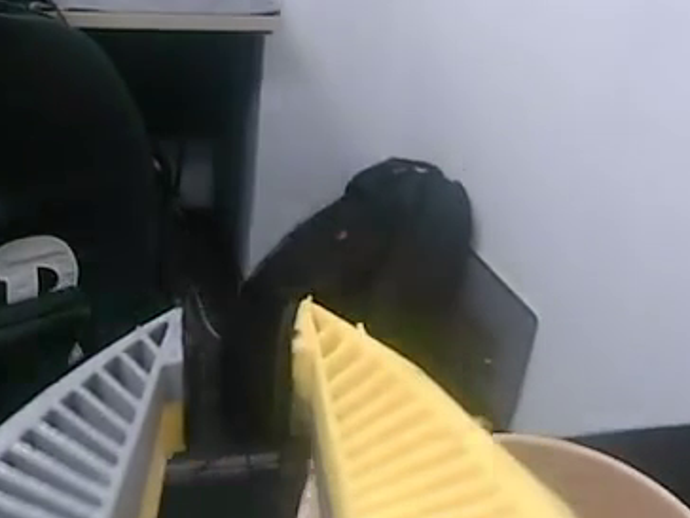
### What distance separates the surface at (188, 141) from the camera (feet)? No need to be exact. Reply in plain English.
About 6 ft from the camera.

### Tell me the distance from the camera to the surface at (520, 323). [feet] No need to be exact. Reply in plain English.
It's about 4 ft away.

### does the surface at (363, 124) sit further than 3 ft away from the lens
Yes.

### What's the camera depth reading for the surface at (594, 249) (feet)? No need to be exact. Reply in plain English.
Roughly 3 ft.

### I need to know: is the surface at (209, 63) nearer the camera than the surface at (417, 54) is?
No.

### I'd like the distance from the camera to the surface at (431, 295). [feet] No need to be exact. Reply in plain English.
About 4 ft from the camera.

